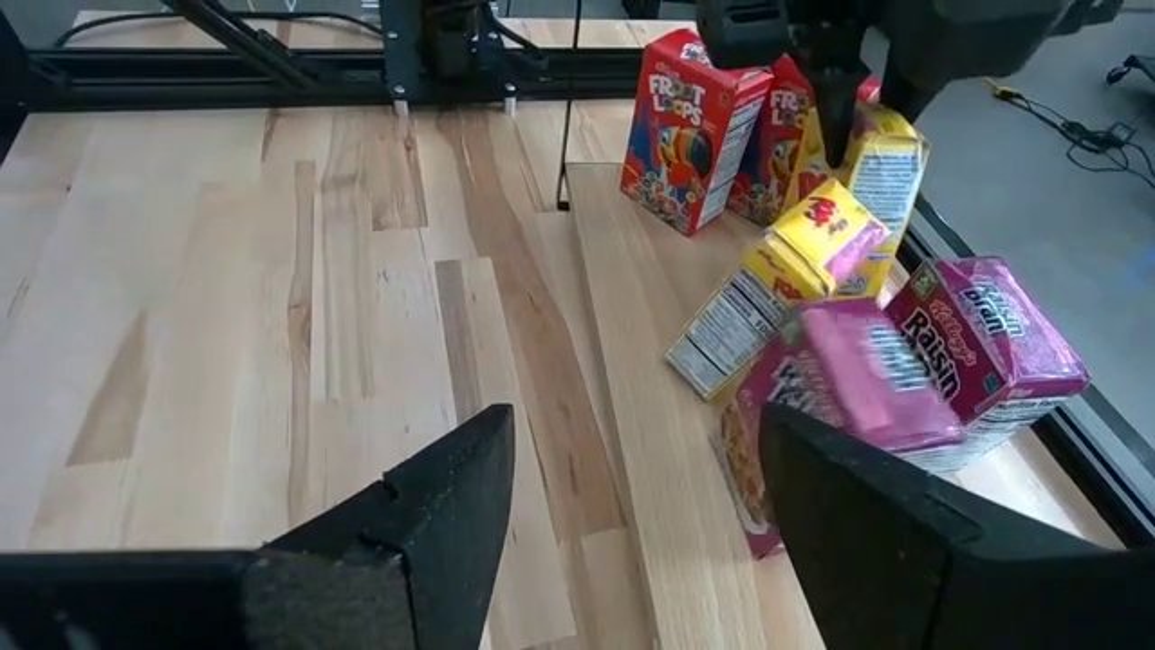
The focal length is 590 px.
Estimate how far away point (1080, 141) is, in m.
2.551
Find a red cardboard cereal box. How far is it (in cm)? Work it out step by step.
Pixel: (699, 100)
Edge pixels: (633, 112), (742, 152)
Apparent size = sqrt((742 - 633)^2 + (152 - 112)^2) = 116 px
Physical size: about 8.1 cm
Depth = focal length * physical size / apparent size = 590 * 8.1 / 116 = 41.2 cm
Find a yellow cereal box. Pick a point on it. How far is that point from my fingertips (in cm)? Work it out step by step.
Where the fingertips would meet: at (646, 427), depth: about 10.9 cm
Yellow cereal box: at (807, 251), depth: about 26.0 cm
Ahead = object depth - fingertip depth = 26.0 - 10.9 = 15.1 cm
Right of the fingertips: about 8.6 cm
Down from the fingertips: about -5.2 cm
Total distance = sqrt(ahead^2 + right^2 + down^2) = sqrt(15.1^2 + 8.6^2 + (-5.2)^2) = 18.1 cm
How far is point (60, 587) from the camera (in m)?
0.035
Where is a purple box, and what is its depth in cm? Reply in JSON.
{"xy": [836, 369], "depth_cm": 22.4}
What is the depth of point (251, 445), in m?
0.346
